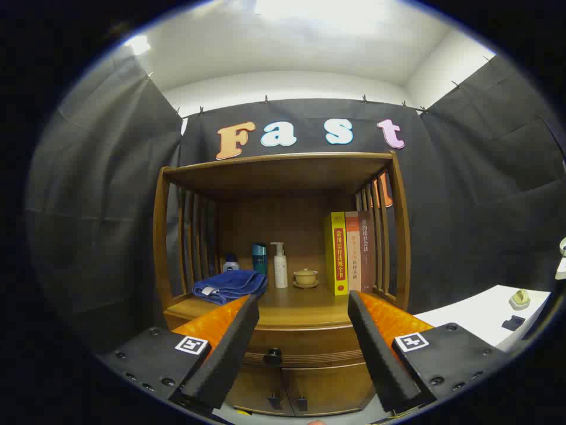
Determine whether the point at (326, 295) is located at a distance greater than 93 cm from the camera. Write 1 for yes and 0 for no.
0

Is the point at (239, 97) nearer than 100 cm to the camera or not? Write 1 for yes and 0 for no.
0

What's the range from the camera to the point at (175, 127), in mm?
Roughly 1257 mm.

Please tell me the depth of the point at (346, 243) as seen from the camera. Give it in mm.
Roughly 525 mm.

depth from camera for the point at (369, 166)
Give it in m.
Roughly 0.434 m.

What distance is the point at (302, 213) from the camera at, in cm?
Roughly 72.3 cm.

